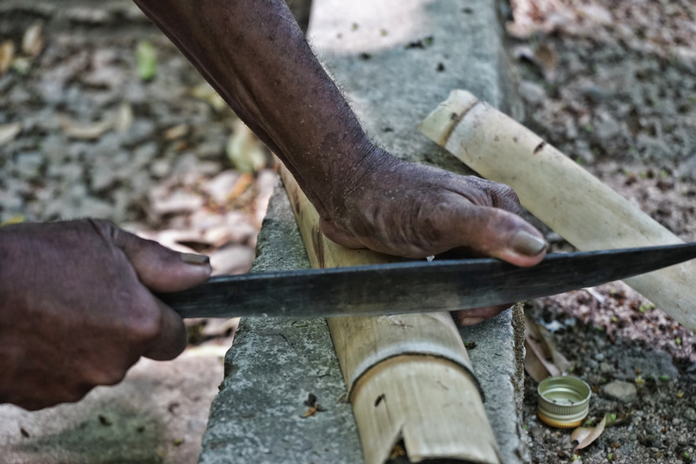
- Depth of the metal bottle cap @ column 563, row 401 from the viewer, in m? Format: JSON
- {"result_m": 0.553}
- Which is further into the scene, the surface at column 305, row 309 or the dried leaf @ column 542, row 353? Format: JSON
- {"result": "dried leaf @ column 542, row 353"}
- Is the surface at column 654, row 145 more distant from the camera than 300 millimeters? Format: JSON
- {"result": true}
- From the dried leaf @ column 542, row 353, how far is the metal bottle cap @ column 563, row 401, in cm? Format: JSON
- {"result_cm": 4.7}
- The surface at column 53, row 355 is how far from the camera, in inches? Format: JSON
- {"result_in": 17.6}
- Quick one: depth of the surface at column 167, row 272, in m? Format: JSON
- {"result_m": 0.454}
